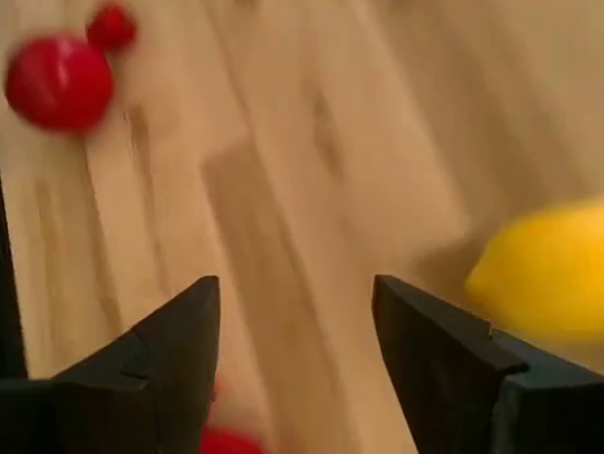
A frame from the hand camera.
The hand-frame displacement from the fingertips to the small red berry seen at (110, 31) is one hundred seventeen millimetres to the left, seventy-seven millimetres up and two hundred twenty-three millimetres forward.
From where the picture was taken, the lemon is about one hundred fifty millimetres away.
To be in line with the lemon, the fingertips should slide one hundred millimetres to the right.
